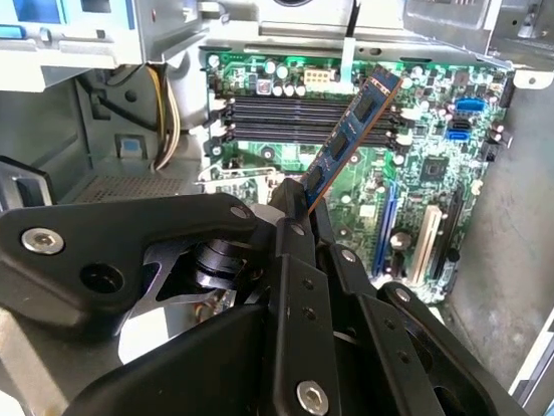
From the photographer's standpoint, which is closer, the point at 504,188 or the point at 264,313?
the point at 264,313

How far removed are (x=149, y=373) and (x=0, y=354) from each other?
0.099ft

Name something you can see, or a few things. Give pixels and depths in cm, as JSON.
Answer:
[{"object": "ram", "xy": [356, 126], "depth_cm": 13.6}]

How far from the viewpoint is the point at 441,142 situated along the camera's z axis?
337 mm

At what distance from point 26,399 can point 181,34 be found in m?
0.205

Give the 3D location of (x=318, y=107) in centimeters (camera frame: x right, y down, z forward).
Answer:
(3.3, -8.0, 31.8)

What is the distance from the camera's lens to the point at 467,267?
1.258 feet

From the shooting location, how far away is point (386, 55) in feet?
1.025

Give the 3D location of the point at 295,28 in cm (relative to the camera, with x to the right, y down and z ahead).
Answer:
(1.4, -13.8, 30.9)

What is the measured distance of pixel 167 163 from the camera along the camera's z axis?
0.345 metres

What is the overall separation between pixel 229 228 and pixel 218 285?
0.065 ft

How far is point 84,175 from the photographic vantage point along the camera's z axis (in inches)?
13.37

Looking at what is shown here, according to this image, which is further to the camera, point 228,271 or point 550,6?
point 550,6

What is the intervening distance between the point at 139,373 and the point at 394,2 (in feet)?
1.040

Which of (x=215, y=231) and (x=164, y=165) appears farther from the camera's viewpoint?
(x=164, y=165)

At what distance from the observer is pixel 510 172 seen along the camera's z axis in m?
0.319

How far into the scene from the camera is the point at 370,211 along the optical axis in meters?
0.371

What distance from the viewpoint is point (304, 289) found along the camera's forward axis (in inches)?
3.60
